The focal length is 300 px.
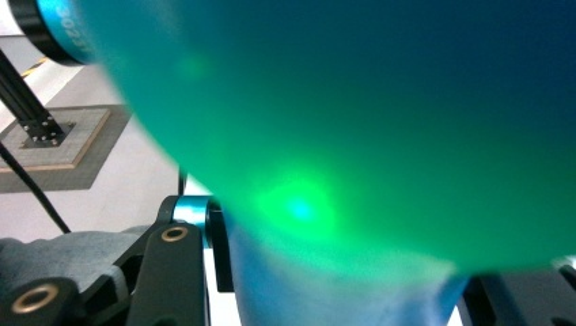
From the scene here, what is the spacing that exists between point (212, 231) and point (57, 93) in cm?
213.1

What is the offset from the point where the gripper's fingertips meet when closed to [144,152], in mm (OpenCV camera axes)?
(-640, -48, 1187)

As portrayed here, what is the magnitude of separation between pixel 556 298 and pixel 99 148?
1570mm

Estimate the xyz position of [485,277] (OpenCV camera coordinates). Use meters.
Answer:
(0.045, 0.026, 0.066)

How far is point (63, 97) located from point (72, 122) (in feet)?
1.117

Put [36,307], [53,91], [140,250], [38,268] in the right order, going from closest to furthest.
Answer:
[36,307] → [140,250] → [38,268] → [53,91]

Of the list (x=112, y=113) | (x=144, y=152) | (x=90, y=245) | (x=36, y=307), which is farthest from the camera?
(x=112, y=113)

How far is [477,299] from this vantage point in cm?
6.8

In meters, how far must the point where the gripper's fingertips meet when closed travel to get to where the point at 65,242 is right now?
0.341

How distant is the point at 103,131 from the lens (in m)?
1.430

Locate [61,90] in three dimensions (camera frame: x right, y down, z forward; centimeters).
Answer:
(-134.0, -42.7, 173.7)

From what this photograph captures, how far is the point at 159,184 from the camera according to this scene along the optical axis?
1.153m

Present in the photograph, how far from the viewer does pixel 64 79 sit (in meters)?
1.828

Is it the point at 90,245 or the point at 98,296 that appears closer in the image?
the point at 98,296

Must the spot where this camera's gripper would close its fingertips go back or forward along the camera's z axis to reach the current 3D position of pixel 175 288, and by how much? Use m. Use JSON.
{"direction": "back", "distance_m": 0.054}

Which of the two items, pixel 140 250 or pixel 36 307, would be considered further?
pixel 140 250

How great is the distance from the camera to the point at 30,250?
1.021 ft

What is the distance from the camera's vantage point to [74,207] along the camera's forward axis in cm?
109.3

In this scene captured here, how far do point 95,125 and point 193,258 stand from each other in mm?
1664

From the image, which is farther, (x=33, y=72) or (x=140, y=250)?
(x=33, y=72)

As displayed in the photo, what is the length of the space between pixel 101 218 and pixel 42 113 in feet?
2.323

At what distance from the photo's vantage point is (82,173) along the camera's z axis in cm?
122.6

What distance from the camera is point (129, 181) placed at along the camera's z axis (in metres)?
1.176

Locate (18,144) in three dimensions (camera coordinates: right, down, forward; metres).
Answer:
(-1.258, -0.082, 1.369)

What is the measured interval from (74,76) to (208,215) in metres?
2.274

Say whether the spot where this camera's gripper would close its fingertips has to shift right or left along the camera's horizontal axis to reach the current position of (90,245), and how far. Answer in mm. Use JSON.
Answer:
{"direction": "left", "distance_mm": 224}

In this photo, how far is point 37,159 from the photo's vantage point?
4.210 ft
